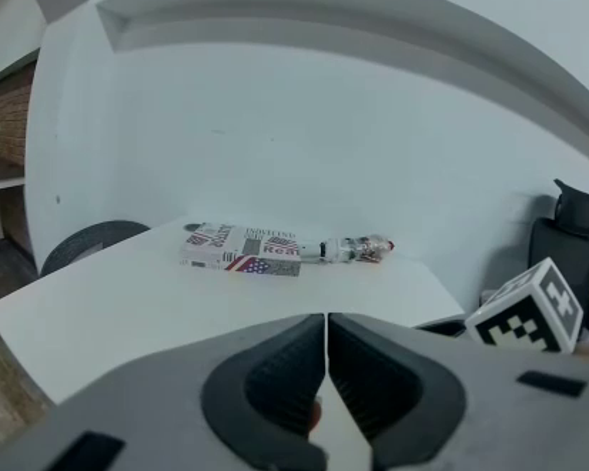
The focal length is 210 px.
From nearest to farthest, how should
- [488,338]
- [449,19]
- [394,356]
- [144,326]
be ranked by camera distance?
[394,356] < [488,338] < [144,326] < [449,19]

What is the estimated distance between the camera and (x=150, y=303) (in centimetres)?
31.9

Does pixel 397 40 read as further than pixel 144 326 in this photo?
Yes

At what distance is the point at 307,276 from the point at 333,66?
1.907ft

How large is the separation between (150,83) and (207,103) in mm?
280

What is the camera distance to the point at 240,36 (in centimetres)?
50.6

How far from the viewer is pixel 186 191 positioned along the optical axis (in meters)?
0.704

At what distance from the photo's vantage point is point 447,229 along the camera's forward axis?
593 millimetres

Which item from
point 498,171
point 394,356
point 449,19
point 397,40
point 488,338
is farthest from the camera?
point 498,171

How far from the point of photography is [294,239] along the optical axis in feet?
1.909

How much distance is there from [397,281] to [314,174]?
375mm

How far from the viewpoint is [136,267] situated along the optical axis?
393 mm

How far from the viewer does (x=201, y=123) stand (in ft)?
2.031

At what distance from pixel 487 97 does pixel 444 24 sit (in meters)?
0.266

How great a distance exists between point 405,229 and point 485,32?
0.647m

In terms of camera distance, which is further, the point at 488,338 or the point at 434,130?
the point at 434,130

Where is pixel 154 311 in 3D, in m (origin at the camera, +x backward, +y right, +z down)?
(-0.306, -0.215, 0.121)

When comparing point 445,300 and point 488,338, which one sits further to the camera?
point 445,300

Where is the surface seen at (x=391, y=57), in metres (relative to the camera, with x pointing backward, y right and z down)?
(-0.455, 0.272, -0.512)

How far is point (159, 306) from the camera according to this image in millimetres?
319

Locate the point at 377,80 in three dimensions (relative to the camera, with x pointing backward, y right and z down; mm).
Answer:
(-488, 230, -441)

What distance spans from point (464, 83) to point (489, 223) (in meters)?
0.473

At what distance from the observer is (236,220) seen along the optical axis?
27.68 inches
